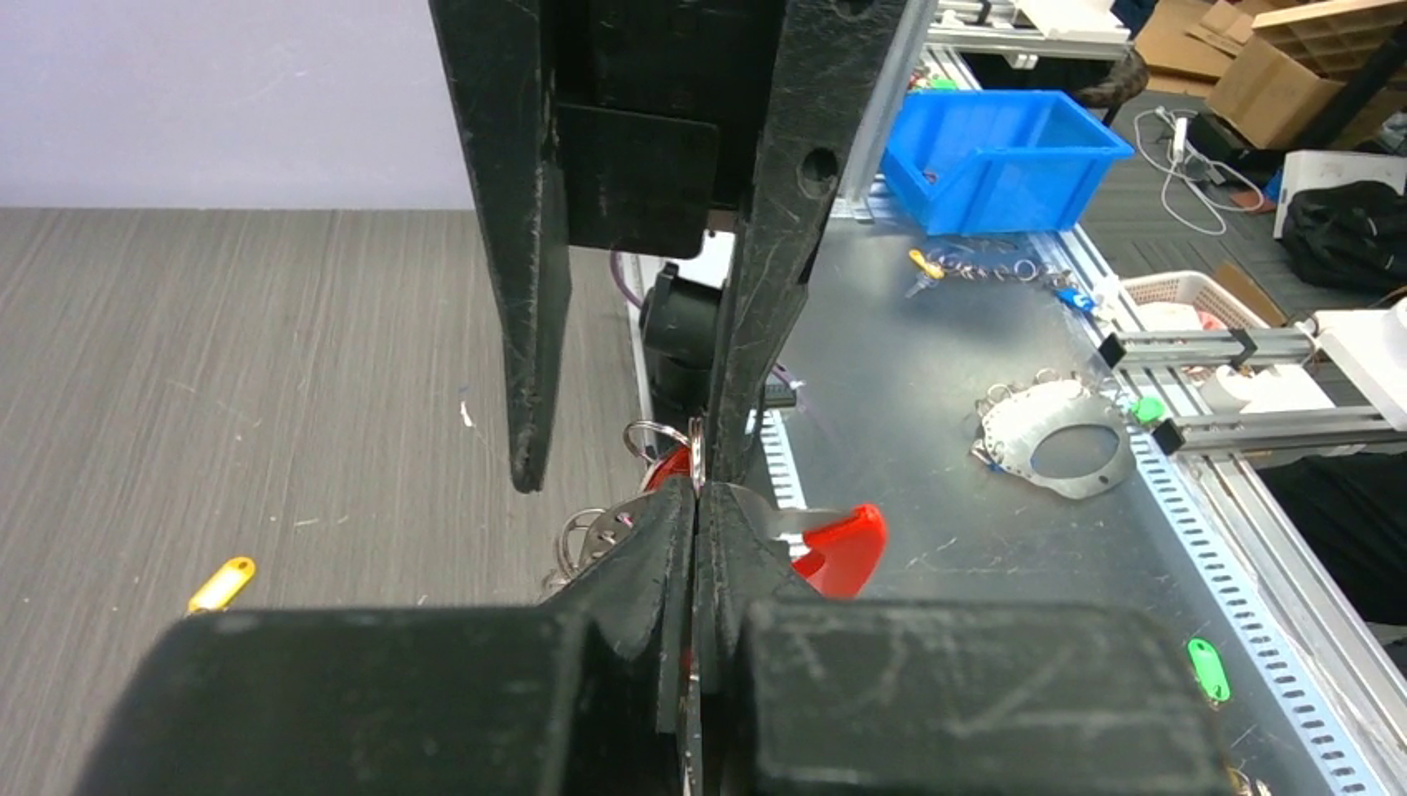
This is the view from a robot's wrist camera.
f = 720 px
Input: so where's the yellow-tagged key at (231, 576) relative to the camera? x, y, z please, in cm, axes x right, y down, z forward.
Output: (-33.8, 12.4, 50.9)
